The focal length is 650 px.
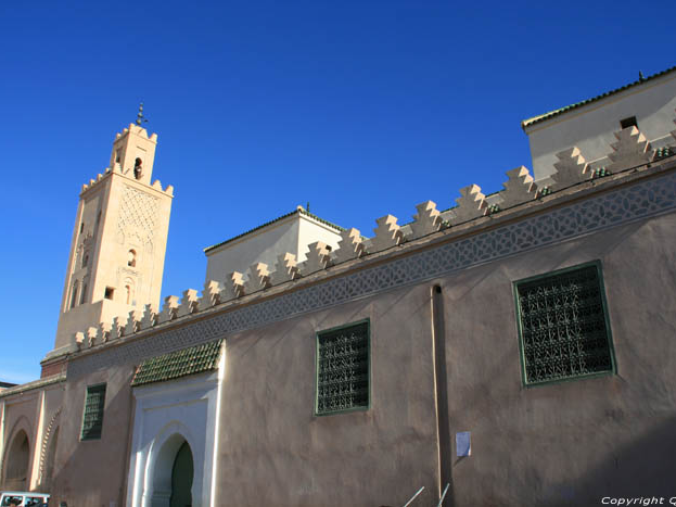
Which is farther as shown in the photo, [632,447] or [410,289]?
[410,289]

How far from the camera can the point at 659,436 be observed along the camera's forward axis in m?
5.33

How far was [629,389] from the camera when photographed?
560 centimetres

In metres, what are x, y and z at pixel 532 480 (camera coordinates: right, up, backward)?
(1.80, -2.10, -5.95)

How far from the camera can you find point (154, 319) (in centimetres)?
1186

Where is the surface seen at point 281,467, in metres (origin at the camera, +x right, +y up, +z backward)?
(-0.73, -2.78, -8.41)

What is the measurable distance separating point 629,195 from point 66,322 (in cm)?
2036

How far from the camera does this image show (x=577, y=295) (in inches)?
245

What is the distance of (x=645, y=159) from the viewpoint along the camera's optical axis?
20.1ft

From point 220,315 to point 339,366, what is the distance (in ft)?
9.74

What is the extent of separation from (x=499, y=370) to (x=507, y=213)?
5.59 ft

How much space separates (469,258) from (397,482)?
257 cm

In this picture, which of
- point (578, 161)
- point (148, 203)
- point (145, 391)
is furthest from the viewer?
point (148, 203)

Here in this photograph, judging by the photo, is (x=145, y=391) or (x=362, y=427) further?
(x=145, y=391)

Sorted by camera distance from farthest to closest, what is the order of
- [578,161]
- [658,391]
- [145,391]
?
[145,391] → [578,161] → [658,391]

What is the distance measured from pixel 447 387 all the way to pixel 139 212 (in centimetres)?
1957

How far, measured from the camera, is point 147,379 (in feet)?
36.7

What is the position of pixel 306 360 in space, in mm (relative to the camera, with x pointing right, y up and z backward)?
(-419, -1432, -8611)

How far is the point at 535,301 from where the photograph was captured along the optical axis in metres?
6.50

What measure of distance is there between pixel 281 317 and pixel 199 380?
76.3 inches

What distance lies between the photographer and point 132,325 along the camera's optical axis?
12.4m

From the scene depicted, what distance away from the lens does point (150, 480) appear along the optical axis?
10.6 meters

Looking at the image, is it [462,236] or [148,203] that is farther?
[148,203]
